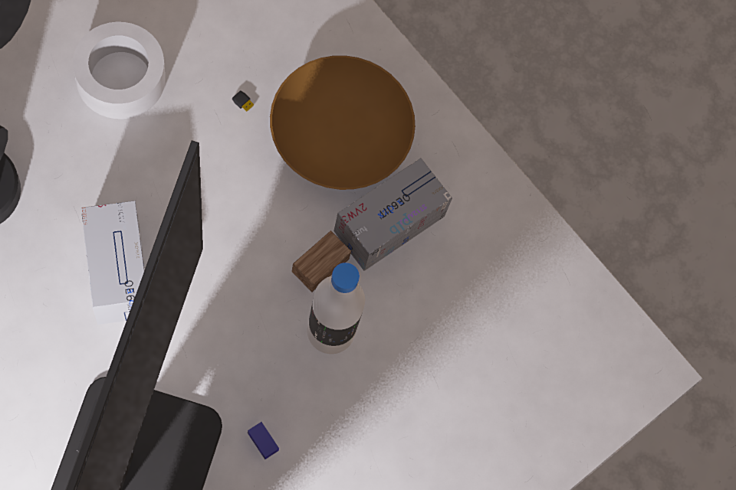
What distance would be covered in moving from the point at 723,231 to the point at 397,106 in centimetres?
115.6

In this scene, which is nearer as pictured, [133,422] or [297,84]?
[133,422]

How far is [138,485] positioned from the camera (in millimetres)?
1742

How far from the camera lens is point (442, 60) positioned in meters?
2.916

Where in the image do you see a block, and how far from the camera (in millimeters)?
(263, 440), 1766 millimeters

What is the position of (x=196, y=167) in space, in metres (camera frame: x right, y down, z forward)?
(-0.169, -0.077, 1.454)

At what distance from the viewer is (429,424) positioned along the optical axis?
1.809 metres

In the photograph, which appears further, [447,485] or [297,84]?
[297,84]

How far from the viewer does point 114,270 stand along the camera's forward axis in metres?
1.754

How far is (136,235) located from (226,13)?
364 millimetres

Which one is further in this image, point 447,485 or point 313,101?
point 313,101

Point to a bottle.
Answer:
(336, 310)

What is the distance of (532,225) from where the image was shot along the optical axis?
1.905 m

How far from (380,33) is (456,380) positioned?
1.586 ft

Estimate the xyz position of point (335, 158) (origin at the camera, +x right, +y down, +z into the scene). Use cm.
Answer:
(-4.2, -11.2, 190.4)

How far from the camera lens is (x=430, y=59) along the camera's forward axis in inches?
114.76

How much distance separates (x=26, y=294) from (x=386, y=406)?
0.464 metres

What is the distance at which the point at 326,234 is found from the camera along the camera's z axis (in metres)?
1.837

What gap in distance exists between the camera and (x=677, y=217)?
2856 mm
